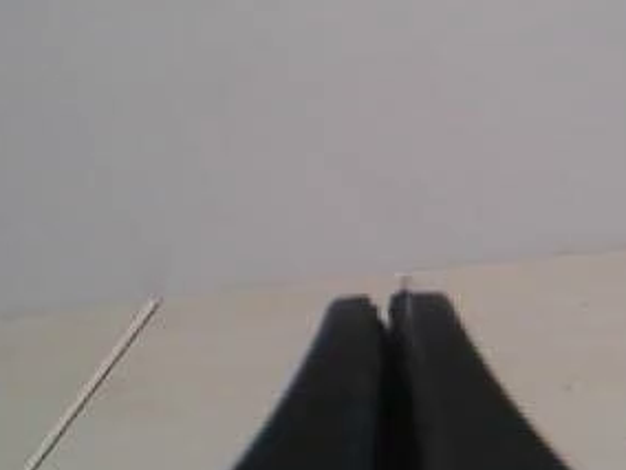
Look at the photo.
1. Do you think the point at (620, 31) or the point at (186, 248) is closer to the camera? Answer in JSON.
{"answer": "point at (620, 31)"}
2. Which sits further from the lens, the point at (437, 365) or the point at (67, 137)? Answer in JSON.
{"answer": "point at (67, 137)"}
3. how far the point at (67, 137) from the point at (408, 314)
Use meters. Answer in JSON.
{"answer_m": 0.647}
4. Camera distance of the point at (408, 314)? Use meters. Answer in JSON.
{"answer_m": 0.112}
5. Quick one: depth of the point at (419, 56)? Use meters. Answer in JSON.
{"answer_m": 0.651}
